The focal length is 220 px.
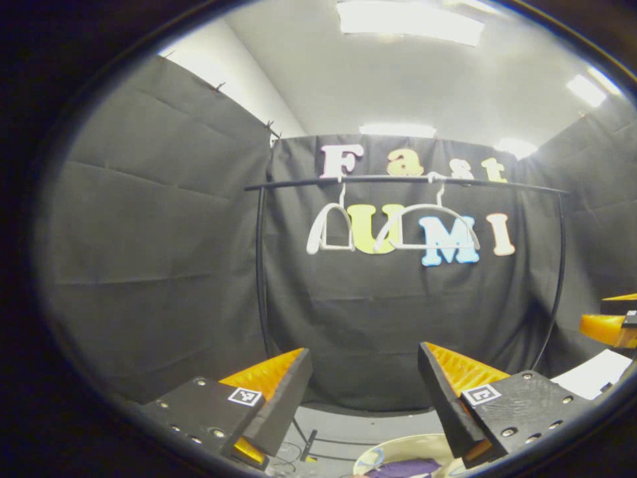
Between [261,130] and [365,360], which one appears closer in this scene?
[365,360]

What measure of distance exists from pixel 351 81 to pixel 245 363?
2889 mm

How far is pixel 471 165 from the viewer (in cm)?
99.9

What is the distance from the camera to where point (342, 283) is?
3.488 feet

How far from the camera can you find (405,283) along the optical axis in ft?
3.174

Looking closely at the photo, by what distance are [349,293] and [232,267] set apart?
0.627 m

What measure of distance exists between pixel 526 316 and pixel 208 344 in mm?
1738

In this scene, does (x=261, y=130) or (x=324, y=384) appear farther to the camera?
(x=261, y=130)

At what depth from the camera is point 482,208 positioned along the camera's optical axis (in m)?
0.917

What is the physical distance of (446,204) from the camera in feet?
3.257

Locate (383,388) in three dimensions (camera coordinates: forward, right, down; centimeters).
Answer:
(87.3, 31.5, 95.8)

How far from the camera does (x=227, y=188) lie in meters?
1.049

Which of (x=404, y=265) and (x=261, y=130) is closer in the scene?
(x=404, y=265)

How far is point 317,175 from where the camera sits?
1.276 m

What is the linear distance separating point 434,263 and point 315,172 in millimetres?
933

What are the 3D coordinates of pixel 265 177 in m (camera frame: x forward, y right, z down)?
(1.340, -0.366, -0.459)

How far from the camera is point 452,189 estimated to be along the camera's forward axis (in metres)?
0.999

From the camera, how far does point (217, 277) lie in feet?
3.127

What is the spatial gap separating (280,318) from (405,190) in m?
1.087

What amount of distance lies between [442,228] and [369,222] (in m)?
0.402

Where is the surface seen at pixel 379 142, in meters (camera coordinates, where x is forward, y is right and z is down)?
(1.221, 0.371, -0.727)
